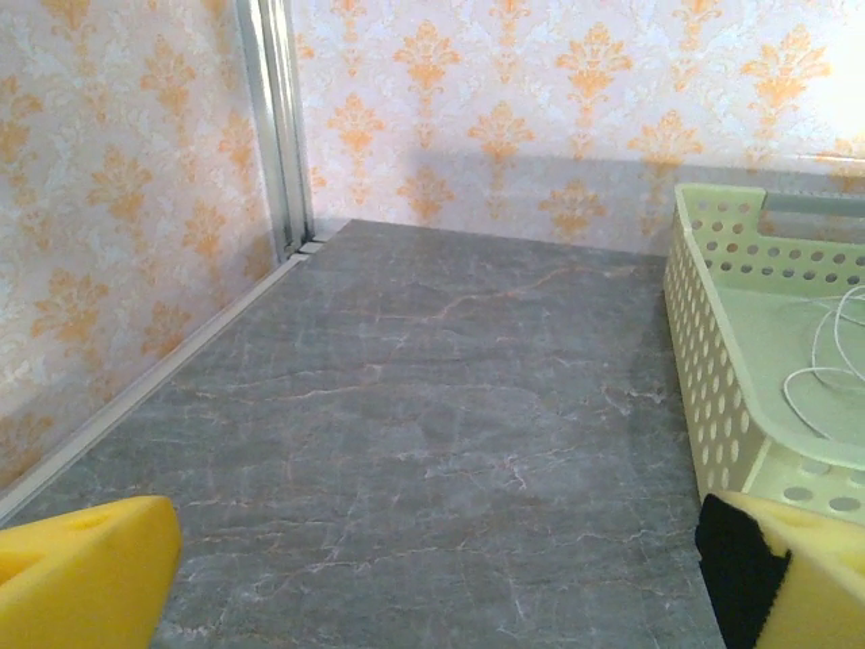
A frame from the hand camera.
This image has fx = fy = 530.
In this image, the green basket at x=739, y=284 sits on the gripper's right.
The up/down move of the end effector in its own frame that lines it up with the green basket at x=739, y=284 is 8.2 cm down.
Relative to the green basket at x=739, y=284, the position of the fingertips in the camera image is lower.
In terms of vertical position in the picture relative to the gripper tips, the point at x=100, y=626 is further down.
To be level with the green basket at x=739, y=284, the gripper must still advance 32.8 cm.
